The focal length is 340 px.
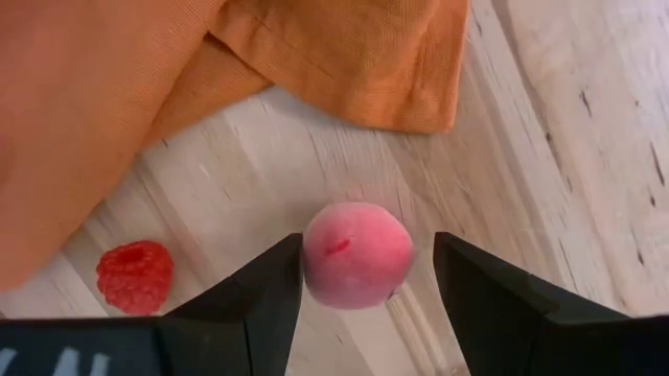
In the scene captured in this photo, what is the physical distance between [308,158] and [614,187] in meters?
0.097

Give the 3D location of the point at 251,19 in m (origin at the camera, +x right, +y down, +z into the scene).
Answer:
(-0.026, -0.048, 0.097)

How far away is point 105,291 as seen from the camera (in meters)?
0.112

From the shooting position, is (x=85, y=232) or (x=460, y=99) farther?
(x=85, y=232)

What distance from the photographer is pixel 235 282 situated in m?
0.072

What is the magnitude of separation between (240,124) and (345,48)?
44 mm

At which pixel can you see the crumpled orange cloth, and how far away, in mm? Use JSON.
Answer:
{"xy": [127, 94], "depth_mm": 98}

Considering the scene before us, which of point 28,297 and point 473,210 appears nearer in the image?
point 473,210

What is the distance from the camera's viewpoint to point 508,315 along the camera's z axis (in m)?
0.067

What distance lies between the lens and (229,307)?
0.061 meters

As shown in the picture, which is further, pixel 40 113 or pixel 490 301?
pixel 40 113

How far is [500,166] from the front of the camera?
0.353 feet

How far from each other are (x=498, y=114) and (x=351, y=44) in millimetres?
50

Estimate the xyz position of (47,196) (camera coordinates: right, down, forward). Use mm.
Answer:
(-98, 3, 112)

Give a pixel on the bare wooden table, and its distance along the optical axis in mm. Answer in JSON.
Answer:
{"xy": [585, 124], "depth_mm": 102}

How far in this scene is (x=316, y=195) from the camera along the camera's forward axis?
0.116m

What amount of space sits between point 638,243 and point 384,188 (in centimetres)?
8.4

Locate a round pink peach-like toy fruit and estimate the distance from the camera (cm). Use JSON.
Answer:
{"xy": [356, 256], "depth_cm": 9.1}

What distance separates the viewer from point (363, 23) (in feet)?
0.287

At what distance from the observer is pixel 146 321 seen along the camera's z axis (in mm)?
36

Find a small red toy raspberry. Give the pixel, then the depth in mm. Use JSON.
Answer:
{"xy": [135, 276], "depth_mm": 111}
